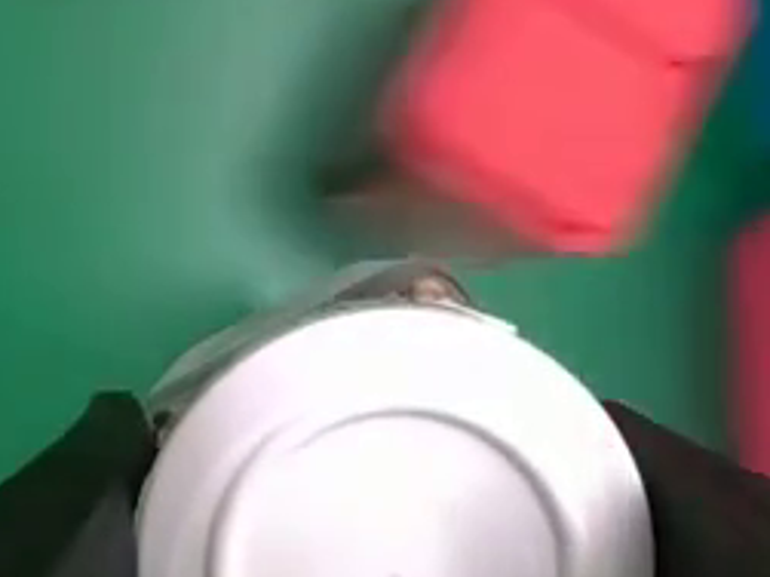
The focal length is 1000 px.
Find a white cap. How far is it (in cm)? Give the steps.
Pixel: (394, 514)
Endpoints: (143, 550), (652, 565)
Apparent span = √((652 - 143)² + (565 - 550)²) = 509 px
Real span ≈ 4.3 cm
Distance from the camera = focal length · real span / apparent span = 1000 · 4.3 / 509 = 8.4 cm
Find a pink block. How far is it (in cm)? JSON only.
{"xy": [572, 53], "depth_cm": 17.6}
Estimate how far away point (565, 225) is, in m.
0.178
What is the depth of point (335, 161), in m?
0.253
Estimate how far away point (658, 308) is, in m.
0.272
